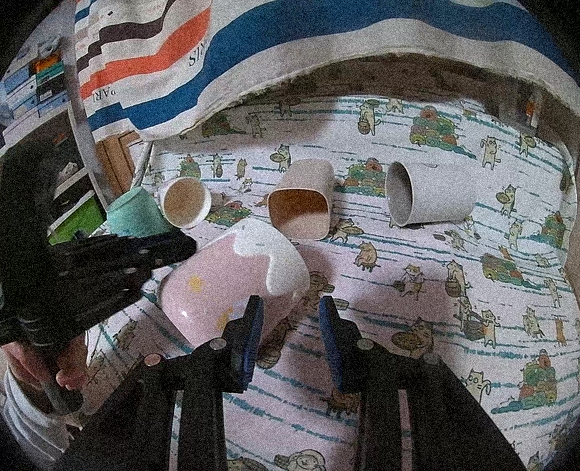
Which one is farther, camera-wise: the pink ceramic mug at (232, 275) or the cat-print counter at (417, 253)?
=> cat-print counter
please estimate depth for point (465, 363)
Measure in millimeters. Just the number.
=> 119
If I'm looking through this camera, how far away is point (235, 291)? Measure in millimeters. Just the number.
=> 125
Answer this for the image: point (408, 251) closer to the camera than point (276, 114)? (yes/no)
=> Yes.
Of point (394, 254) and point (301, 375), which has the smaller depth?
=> point (301, 375)
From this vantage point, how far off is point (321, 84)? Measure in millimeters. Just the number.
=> 341
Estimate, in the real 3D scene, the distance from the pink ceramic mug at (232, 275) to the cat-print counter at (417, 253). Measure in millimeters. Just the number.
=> 197
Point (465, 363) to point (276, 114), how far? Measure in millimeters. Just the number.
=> 405
